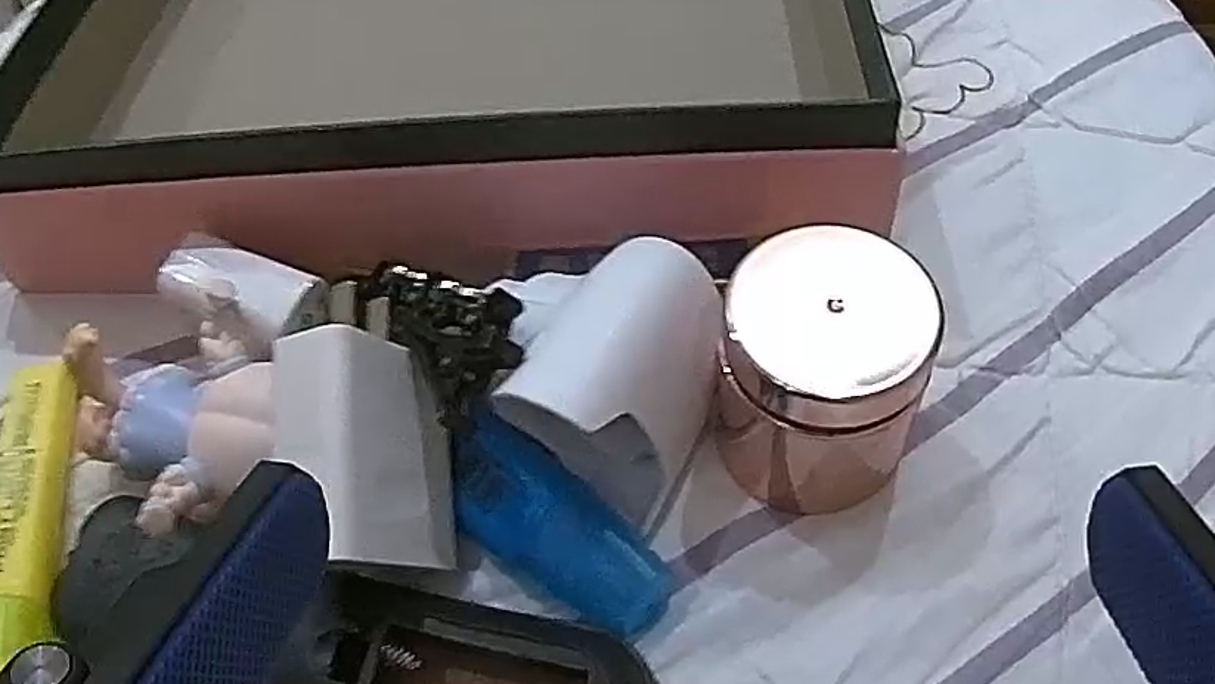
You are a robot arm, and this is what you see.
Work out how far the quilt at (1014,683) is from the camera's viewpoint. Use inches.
6.7 inches
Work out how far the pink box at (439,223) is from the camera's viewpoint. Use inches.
9.0 inches
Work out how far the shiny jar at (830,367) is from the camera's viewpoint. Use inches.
6.9 inches
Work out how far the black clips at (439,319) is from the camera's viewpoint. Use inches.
7.6 inches
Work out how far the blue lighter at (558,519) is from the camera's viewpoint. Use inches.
7.4 inches
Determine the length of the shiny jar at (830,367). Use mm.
64 millimetres
